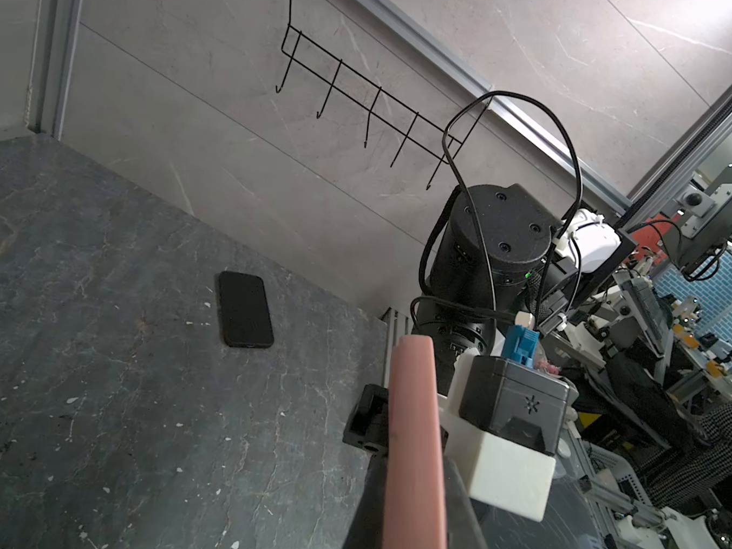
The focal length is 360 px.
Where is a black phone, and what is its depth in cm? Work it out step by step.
Position in the image: (243, 310)
Endpoints: (218, 312), (267, 306)
Span in the image = sqrt((267 - 218)**2 + (312 - 306)**2) = 49 px
Physical span ~ 7.7 cm
Distance from the camera = focal length * physical span / span in the image = 360 * 7.7 / 49 = 56.6 cm
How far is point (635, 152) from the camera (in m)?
0.691
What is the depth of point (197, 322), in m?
0.542
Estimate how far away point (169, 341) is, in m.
0.495
